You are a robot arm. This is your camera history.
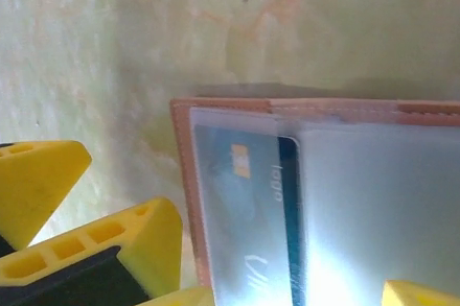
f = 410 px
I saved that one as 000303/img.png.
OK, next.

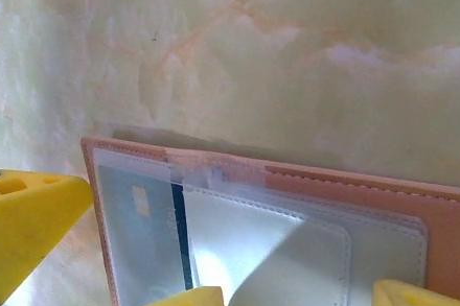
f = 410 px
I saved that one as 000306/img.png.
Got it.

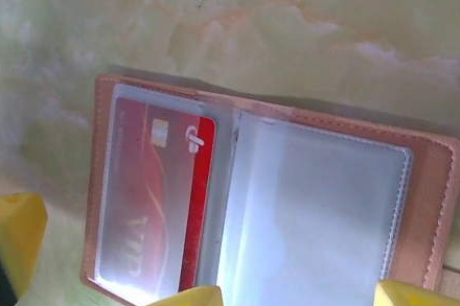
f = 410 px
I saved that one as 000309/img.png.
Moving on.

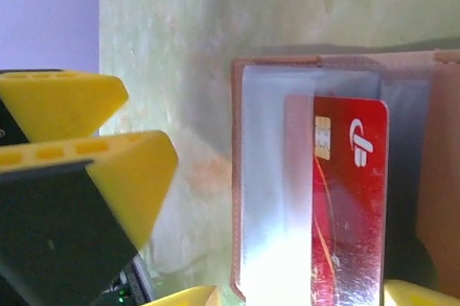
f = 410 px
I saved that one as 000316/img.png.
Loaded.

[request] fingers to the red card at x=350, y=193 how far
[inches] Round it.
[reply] 1 inch
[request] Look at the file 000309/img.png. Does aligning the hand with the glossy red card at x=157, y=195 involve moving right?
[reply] nope
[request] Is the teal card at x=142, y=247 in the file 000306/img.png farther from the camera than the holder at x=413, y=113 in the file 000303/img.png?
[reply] yep
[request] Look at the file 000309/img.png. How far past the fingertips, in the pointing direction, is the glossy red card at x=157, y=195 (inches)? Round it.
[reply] 3 inches
